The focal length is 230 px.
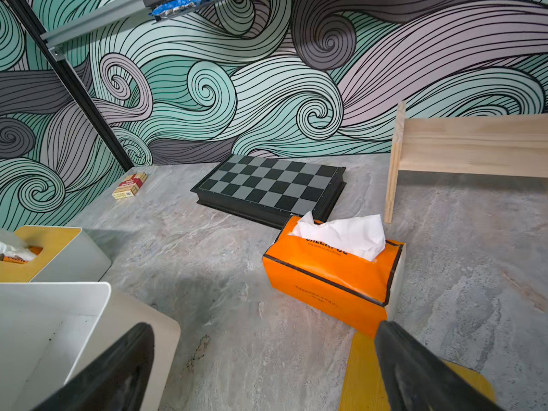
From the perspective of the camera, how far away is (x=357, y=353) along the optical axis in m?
0.274

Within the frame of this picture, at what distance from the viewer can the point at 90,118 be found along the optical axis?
74.2cm

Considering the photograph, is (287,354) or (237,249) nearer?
(287,354)

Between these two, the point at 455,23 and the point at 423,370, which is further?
the point at 455,23

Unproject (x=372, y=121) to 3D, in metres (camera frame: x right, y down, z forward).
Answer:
(0.229, -0.184, 0.554)

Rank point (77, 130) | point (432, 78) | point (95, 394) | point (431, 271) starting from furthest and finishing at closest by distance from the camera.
point (77, 130)
point (432, 78)
point (431, 271)
point (95, 394)

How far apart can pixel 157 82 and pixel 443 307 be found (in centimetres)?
74.4

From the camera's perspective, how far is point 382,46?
0.462 metres

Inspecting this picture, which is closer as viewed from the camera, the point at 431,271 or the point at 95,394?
the point at 95,394

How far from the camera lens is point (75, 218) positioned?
664 mm

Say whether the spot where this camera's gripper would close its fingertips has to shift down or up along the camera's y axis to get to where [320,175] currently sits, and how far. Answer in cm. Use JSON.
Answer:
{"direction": "up", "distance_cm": 10.5}

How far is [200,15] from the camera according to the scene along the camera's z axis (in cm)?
48.7

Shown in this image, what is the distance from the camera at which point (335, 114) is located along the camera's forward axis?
22.14 inches

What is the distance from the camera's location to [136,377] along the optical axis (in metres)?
0.085

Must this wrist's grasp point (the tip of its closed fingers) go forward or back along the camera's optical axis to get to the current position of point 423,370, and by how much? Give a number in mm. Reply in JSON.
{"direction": "back", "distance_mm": 22}

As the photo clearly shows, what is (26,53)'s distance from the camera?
1.968 ft

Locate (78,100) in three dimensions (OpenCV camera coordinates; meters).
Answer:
(-0.633, -0.318, 0.707)

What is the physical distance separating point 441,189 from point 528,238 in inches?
4.91

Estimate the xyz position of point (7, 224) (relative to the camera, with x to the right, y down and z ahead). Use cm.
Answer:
(-72.7, 4.7, 58.8)

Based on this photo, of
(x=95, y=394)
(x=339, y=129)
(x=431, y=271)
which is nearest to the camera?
(x=95, y=394)

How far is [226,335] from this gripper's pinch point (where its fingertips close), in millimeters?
259

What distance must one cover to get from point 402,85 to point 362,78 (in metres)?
0.083

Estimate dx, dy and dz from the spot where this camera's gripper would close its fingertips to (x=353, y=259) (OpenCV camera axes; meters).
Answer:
(0.094, 0.007, 0.170)

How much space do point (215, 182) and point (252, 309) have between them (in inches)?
11.26

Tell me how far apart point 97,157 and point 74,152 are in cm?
7.4

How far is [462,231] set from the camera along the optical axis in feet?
1.183

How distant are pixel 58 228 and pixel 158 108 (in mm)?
389
